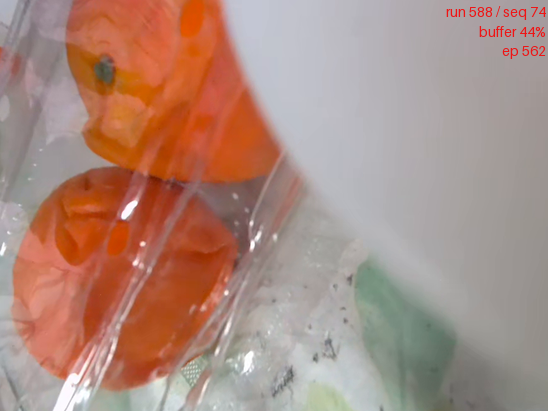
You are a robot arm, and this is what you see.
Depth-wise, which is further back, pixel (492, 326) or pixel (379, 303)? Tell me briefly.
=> Farther: pixel (379, 303)
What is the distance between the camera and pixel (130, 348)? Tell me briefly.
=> Maybe 14.0 cm.
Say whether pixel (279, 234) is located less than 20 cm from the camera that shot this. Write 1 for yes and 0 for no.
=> 1
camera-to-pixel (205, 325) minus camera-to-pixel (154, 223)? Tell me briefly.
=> Something like 2.5 cm.
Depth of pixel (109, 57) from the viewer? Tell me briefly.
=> Somewhere near 14.0 cm.
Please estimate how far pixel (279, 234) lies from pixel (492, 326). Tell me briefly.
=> About 7.4 cm apart.
